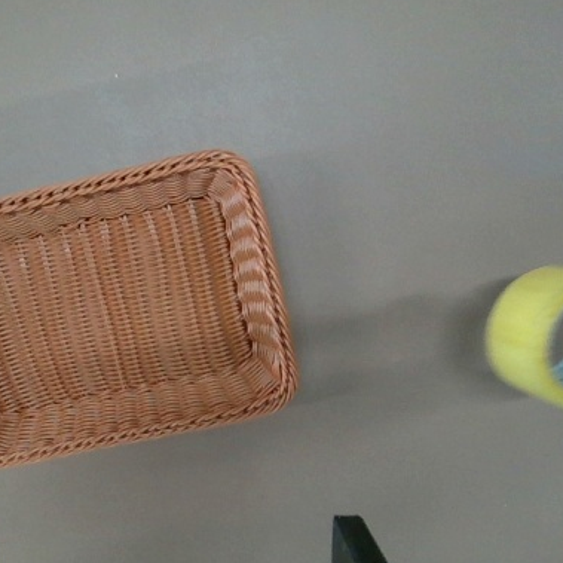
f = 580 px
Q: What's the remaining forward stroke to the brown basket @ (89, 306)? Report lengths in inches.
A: 16.5
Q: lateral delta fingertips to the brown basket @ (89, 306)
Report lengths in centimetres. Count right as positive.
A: -10.2
